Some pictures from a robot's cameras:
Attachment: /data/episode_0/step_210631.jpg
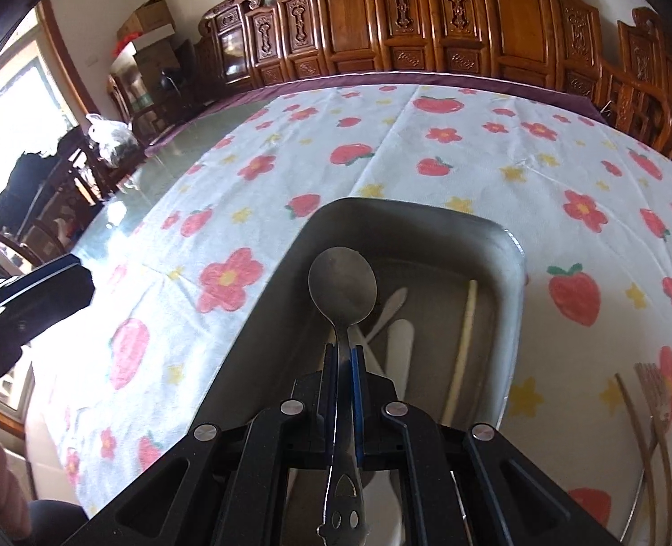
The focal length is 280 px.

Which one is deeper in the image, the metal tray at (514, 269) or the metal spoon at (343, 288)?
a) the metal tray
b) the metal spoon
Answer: b)
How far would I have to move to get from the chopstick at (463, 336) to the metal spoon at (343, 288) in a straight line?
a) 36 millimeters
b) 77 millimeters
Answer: b)
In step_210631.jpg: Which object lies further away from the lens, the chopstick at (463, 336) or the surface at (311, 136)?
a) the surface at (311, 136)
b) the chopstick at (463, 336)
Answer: a)
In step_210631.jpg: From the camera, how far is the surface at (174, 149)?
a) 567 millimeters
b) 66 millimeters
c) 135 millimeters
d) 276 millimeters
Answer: a)
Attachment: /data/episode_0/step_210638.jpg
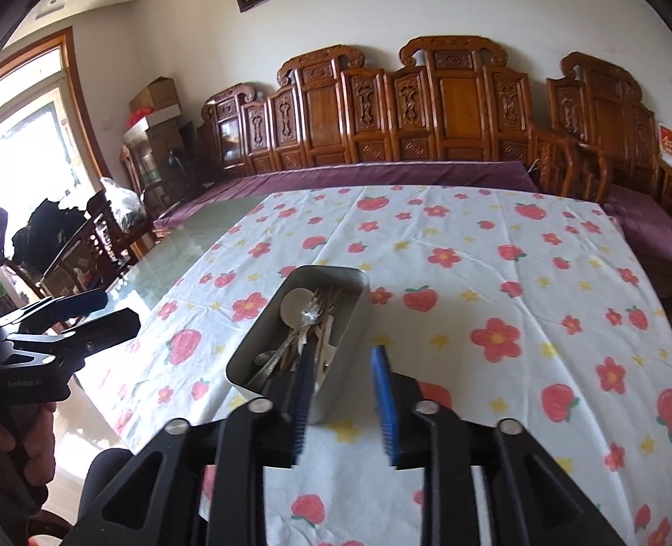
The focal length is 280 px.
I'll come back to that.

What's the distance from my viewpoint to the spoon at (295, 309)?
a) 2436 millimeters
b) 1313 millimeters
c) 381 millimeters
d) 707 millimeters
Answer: c)
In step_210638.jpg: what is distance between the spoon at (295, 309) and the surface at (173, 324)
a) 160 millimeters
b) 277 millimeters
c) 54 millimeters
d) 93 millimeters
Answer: b)
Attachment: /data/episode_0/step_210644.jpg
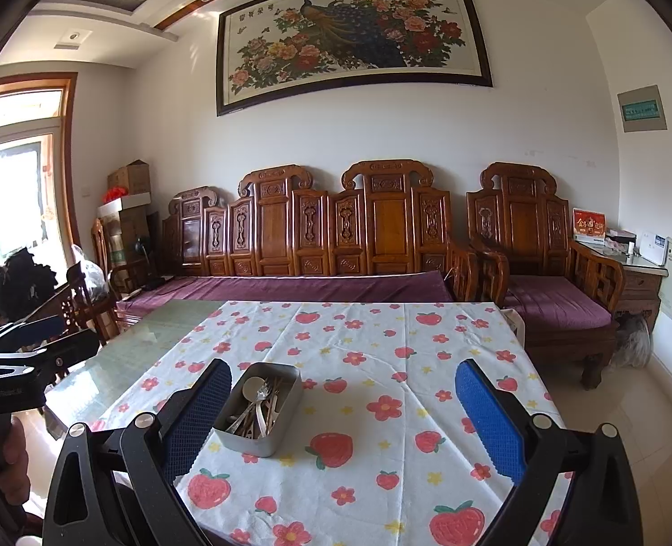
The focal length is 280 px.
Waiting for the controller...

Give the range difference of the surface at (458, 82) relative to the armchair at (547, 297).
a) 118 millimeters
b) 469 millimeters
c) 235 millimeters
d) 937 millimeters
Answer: c)
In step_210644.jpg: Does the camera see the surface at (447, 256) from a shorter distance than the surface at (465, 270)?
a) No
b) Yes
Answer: a)
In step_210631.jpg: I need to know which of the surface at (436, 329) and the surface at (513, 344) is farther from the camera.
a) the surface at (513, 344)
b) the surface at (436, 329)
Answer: b)
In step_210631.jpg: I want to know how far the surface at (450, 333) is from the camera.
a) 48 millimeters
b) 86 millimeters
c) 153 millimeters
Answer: c)
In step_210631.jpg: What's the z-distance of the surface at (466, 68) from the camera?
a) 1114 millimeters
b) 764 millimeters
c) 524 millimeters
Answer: b)
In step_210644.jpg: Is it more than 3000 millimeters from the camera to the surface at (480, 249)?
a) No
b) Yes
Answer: a)
